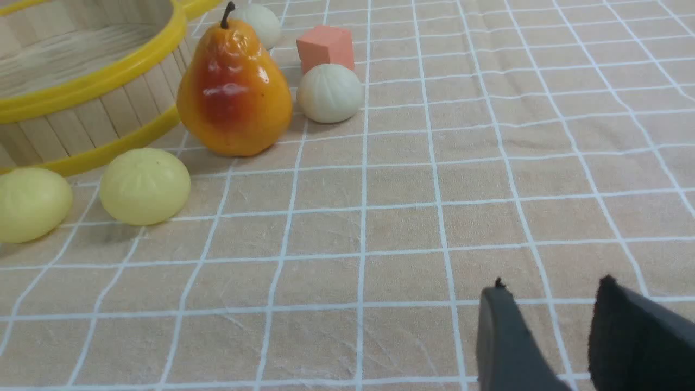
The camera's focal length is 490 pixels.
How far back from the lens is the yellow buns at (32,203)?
314 millimeters.
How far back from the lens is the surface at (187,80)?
334 millimeters.
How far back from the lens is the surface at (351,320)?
246 millimeters.
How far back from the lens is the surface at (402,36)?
456 millimeters.
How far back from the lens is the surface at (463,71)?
386 millimeters.
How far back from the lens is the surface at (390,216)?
290 millimeters.
